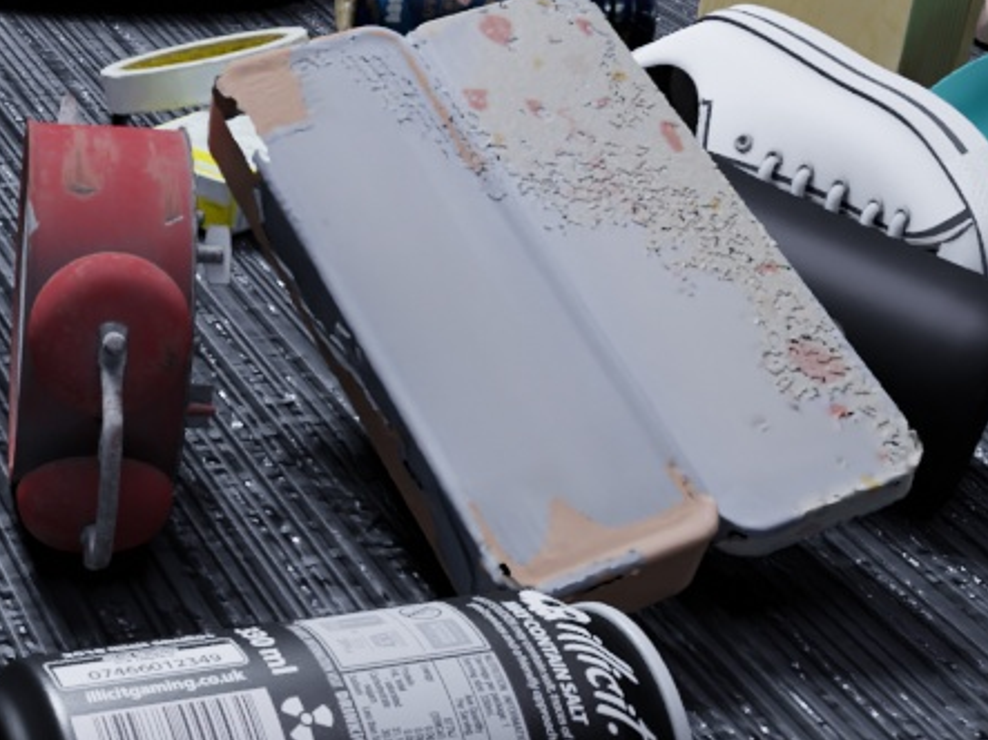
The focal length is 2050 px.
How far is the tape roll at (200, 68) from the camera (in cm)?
91.0
